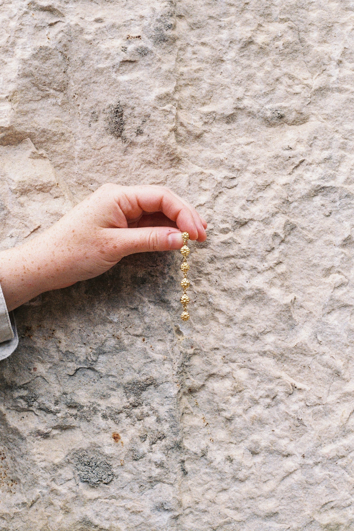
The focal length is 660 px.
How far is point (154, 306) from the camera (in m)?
0.582
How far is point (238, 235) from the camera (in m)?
0.591
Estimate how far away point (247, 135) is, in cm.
59.8
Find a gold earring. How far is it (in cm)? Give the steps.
Location: (185, 279)
Edge pixels: (185, 232), (185, 319)
Apparent span = 319 - 232 = 87 px
Physical span ≈ 7.3 cm
Depth = focal length · physical span / apparent span = 660 · 7.3 / 87 = 55.4 cm
